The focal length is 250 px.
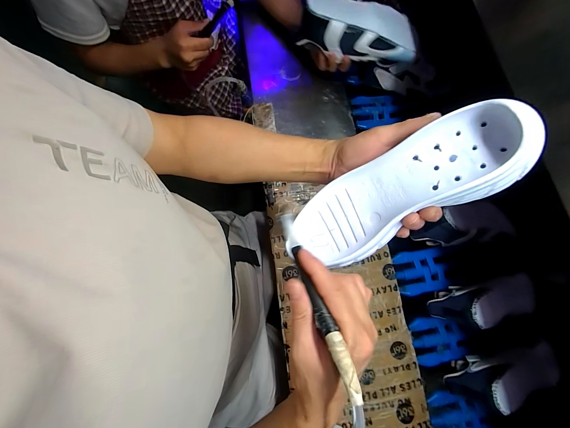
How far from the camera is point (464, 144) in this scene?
24.3 cm

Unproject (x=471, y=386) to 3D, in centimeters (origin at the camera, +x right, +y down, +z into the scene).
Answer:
(33.9, 31.3, 45.5)

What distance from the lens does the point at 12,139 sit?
0.151 metres

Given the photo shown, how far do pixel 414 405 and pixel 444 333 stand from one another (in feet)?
0.504

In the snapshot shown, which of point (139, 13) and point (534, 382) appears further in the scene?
point (139, 13)

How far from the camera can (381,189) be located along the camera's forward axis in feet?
0.952

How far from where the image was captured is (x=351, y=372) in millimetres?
185

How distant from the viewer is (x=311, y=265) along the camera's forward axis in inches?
8.91

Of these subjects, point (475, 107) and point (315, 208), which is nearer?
point (475, 107)

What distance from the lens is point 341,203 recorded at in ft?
1.025

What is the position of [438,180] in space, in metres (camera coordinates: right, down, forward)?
(0.154, -0.034, 0.251)

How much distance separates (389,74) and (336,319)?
644mm

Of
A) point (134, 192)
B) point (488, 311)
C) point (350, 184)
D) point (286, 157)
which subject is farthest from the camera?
point (488, 311)

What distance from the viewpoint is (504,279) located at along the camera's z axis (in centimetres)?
50.7

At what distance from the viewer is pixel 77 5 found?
1.596ft

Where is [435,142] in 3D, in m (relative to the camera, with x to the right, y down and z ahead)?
(0.154, -0.073, 0.255)

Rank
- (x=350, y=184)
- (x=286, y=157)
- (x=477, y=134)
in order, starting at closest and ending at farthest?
(x=477, y=134)
(x=350, y=184)
(x=286, y=157)

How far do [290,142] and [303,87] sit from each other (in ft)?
1.275

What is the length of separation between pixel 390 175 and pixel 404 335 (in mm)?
375

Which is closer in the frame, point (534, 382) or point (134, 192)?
point (134, 192)

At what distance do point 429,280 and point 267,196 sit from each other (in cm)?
40.6

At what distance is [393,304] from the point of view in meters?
0.508

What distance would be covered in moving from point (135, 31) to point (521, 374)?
107.9cm
